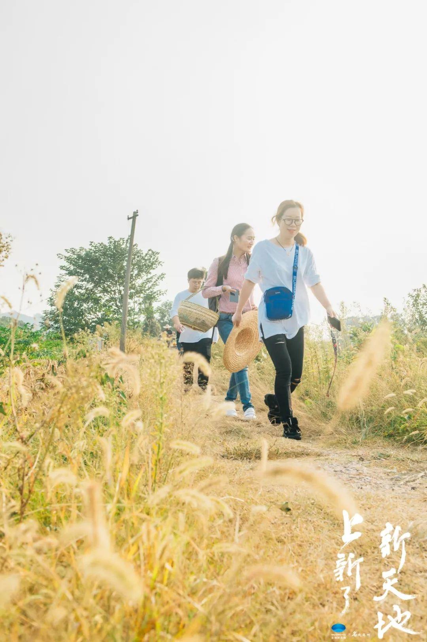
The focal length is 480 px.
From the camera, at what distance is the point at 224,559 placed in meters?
1.44

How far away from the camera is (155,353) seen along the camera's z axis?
1836mm

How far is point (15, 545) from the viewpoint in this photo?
43.6 inches

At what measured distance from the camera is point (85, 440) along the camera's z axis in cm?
221

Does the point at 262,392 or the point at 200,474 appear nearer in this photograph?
the point at 200,474

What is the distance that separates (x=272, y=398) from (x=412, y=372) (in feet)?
4.23

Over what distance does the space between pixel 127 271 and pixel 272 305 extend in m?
17.2

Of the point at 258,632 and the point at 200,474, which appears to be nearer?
the point at 258,632

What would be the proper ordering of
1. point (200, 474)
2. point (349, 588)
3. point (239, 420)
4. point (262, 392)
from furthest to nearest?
point (262, 392) > point (239, 420) > point (200, 474) > point (349, 588)

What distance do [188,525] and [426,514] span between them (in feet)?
4.38

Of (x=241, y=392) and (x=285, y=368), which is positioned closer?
(x=285, y=368)

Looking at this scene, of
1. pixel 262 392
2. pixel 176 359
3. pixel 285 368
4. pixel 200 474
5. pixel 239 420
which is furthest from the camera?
pixel 262 392

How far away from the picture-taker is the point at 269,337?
410cm

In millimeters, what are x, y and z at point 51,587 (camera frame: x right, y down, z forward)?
(-389, 639, 1151)

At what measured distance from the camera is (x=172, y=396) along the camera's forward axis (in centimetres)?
310

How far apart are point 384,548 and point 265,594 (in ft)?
2.12

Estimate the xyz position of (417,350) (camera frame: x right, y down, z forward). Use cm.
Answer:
(280, 41, 660)

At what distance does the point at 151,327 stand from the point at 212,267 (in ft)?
102

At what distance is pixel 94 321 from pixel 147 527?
3307cm

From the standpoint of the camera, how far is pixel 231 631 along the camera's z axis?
114cm

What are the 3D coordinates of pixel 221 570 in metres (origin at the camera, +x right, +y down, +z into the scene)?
(0.02, 0.73, 1.42)

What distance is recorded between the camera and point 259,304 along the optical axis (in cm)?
426

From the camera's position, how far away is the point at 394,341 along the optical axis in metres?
5.88
